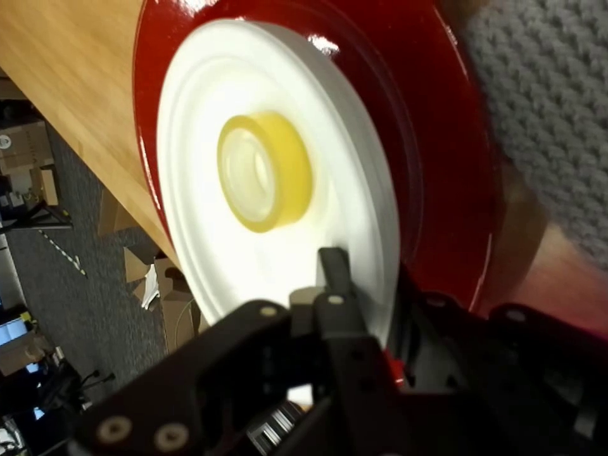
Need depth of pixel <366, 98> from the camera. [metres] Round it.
0.21 metres

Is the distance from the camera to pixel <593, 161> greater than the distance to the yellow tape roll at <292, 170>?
No

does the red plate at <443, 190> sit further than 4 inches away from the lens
Yes

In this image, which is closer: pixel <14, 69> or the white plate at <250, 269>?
The white plate at <250, 269>

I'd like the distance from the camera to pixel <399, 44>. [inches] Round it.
7 inches

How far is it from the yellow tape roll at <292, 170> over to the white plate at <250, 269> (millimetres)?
70 millimetres

